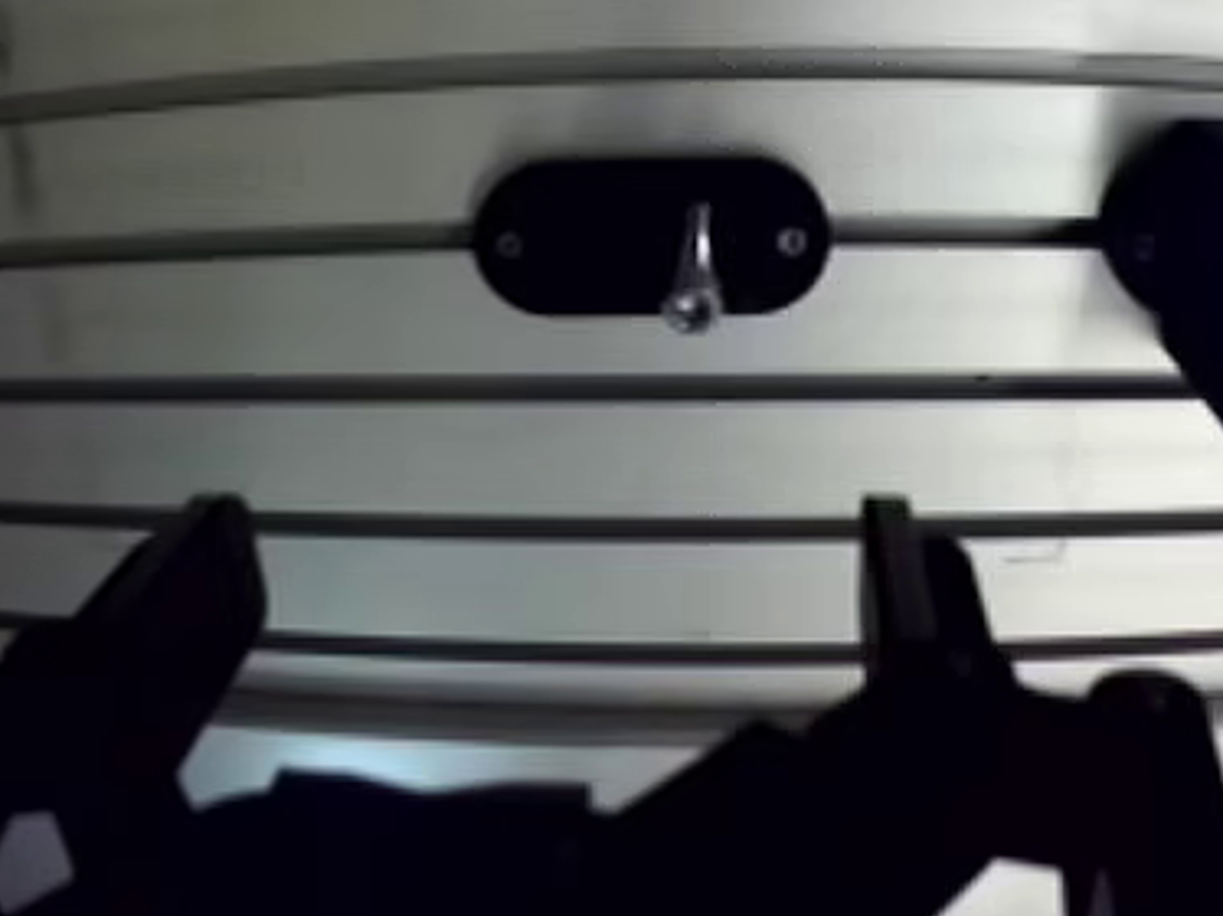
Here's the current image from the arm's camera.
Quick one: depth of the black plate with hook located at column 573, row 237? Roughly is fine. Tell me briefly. I'd estimate 14 inches.
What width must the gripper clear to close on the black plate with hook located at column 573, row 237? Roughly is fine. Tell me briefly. My estimate is 2 inches.
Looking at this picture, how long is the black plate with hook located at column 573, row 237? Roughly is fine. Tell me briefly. 4 inches end to end.
